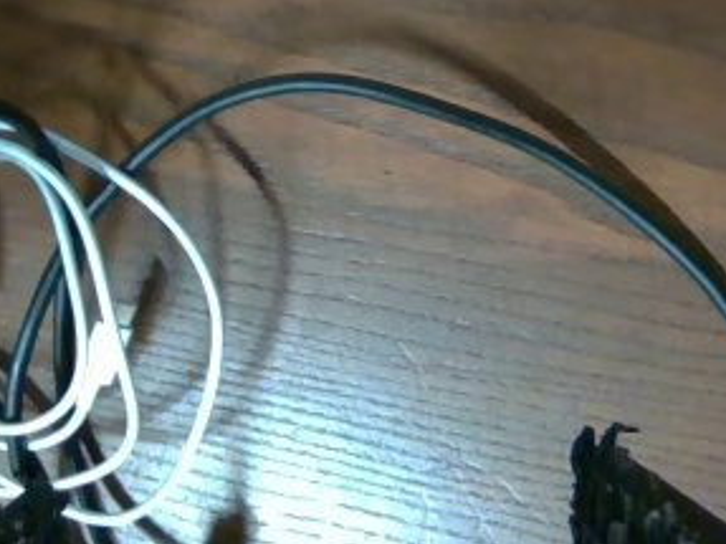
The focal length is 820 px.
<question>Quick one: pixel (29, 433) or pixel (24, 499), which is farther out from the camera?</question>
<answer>Pixel (29, 433).</answer>
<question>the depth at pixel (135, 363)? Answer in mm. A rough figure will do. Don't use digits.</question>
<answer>Two hundred thirty millimetres.</answer>
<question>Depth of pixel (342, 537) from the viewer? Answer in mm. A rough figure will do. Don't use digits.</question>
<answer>Two hundred twenty-eight millimetres.</answer>
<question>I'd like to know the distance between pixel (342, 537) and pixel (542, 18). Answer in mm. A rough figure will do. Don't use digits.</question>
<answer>One hundred forty-five millimetres.</answer>
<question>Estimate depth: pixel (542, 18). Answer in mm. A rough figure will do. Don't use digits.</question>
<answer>One hundred ninety-nine millimetres.</answer>
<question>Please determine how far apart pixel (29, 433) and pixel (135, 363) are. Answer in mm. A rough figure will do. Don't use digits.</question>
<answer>Thirty-four millimetres.</answer>
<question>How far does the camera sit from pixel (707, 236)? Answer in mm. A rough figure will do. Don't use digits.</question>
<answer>Two hundred one millimetres.</answer>
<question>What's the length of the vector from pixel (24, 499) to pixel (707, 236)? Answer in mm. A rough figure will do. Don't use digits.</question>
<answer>One hundred sixty-eight millimetres.</answer>
